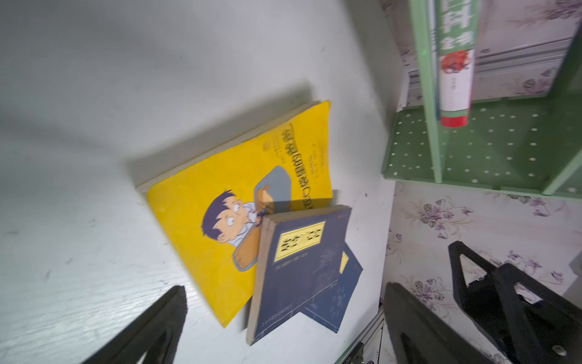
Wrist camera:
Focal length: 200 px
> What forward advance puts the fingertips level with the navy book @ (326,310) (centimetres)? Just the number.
15.4
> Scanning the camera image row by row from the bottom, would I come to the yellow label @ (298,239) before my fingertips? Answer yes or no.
No
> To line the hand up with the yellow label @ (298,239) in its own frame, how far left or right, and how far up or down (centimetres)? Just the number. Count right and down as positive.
1.2, 7.6
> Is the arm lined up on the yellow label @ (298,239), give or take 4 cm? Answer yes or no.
No
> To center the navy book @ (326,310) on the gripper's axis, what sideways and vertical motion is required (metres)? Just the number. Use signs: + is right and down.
0.066, 0.255
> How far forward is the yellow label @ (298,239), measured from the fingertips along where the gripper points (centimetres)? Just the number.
11.9
